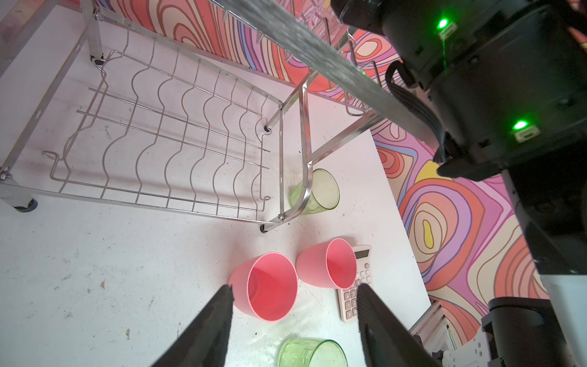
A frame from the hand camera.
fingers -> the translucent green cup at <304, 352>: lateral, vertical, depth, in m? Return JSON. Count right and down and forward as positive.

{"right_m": 0.02, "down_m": 0.26, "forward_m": 0.10}

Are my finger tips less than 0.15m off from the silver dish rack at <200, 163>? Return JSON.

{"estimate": false}

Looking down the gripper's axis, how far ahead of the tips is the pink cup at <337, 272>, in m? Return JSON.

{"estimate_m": 0.22}

